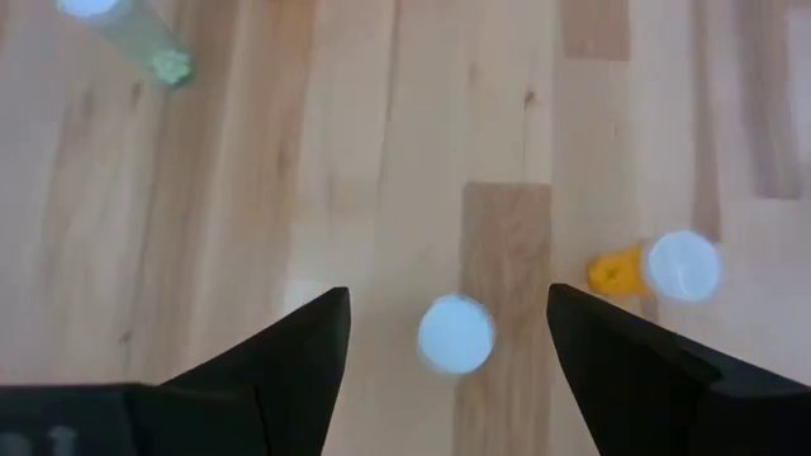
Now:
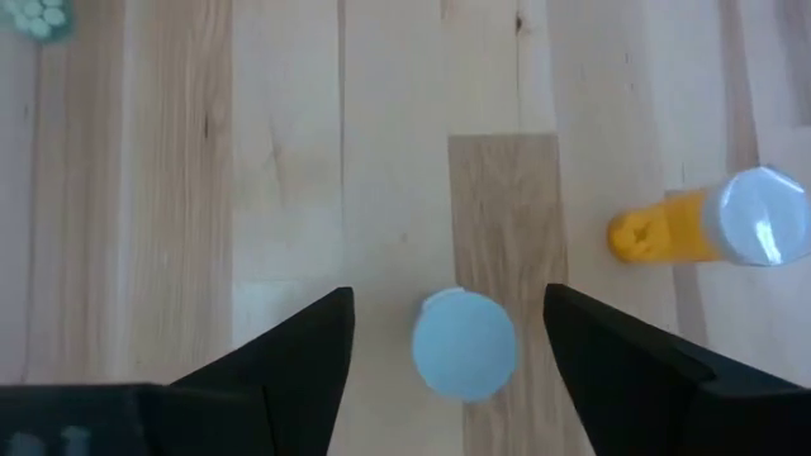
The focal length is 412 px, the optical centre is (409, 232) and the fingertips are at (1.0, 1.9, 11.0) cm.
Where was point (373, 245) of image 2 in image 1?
[395, 261]
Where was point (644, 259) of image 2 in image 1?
[613, 292]
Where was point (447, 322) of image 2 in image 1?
[447, 325]
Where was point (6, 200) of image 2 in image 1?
[132, 204]
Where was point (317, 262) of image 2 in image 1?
[351, 270]
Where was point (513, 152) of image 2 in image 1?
[515, 198]
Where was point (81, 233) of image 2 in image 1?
[181, 234]
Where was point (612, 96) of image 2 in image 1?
[600, 160]
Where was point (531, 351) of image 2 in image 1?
[514, 358]
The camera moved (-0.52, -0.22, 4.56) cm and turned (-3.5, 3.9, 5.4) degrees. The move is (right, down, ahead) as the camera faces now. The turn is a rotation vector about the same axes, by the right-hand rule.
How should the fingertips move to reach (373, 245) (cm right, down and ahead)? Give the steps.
Same point in image 1: (395, 261)
Lens distortion: small
Without the rotation = (395, 261) rotated by (3.5, -3.9, -5.4) degrees = (369, 238)
Parallax in y = 238 − 245 = -7 px, too small to triangulate
Estimated depth ≈ 16.5 cm
Right of the camera = (x − centre x) × depth ÷ focal length = (373 − 409) × 16.5 ÷ 412 = -1.4 cm
Down from the camera = (y − centre y) × depth ÷ focal length = (245 − 232) × 16.5 ÷ 412 = 0.5 cm
From the fingertips = (right, down, depth) − fingertips = (-1.4, 0.5, 16.5) − (1.0, 1.9, 11.0) = (-2.4, -1.4, 5.5) cm
If I closed now, would that point be between the fingertips? no
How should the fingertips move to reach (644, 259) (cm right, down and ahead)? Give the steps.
Same point in image 1: (613, 292)
Lens distortion: small
Without the rotation = (613, 292) rotated by (3.5, -3.9, -5.4) degrees = (582, 248)
Parallax in x = 582 − 644 = -62 px
Pixels from centre = 582 − 409 = 173 px
Depth = (focal length × move right − pixels from centre × move ahead) ÷ parallax = (412 × (-0.52) − 173 × 4.56) ÷ (-62) = (-214.24 − 788.88) ÷ (-62) = -1003.12 ÷ (-62) = 16.2 cm
Right of the camera = (x − centre x) × depth ÷ focal length = (644 − 409) × 16.2 ÷ 412 = 9.2 cm
Down from the camera = (y − centre y) × depth ÷ focal length = (259 − 232) × 16.2 ÷ 412 = 1.1 cm
From the fingertips = (right, down, depth) − fingertips = (9.2, 1.1, 16.2) − (1.0, 1.9, 11.0) = (8.2, -0.8, 5.2) cm
If I closed now, would that point be between the fingertips? no
